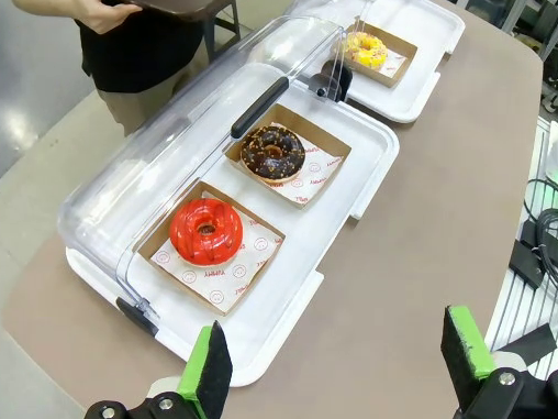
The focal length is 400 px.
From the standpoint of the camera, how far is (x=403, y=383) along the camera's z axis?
45.5 cm

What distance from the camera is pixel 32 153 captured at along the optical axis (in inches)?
62.15

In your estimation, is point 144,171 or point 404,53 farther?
point 404,53

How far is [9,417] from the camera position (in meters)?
1.06

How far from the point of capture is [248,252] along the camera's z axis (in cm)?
51.3

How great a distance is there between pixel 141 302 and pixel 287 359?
18.9 cm

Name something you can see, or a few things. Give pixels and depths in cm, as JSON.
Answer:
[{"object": "red donut", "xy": [207, 231], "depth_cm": 50.1}]

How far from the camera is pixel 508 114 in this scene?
2.343ft

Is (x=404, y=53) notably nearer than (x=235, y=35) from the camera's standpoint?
Yes

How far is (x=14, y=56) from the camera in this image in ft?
5.31

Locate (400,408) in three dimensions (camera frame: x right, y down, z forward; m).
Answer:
(0.149, 0.250, 0.439)

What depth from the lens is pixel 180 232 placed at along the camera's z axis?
0.48 metres

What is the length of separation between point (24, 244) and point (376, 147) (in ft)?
4.70

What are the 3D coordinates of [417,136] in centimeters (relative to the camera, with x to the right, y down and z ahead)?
(23.9, -12.6, 65.1)

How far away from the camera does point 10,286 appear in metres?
1.29

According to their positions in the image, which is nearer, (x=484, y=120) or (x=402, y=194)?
(x=402, y=194)

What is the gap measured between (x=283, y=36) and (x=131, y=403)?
1.632ft

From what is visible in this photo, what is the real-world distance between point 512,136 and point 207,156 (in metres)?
0.62
